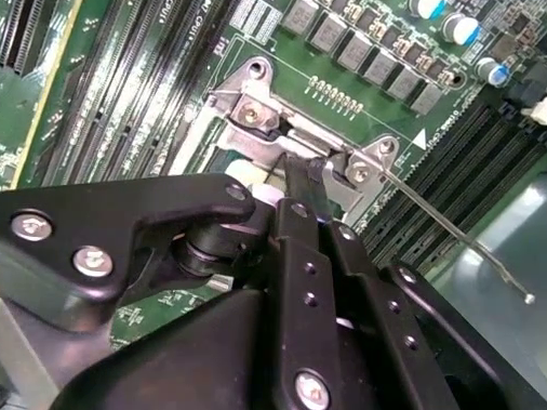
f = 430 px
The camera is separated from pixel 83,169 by 6.0 inches.
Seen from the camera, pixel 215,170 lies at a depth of 6.2 inches.
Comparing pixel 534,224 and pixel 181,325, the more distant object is pixel 534,224.
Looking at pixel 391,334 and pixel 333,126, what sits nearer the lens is pixel 391,334.
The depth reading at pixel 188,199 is 3.9 inches.
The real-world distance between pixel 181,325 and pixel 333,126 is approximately 4.1 inches.
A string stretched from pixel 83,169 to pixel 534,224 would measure 6.9 inches.
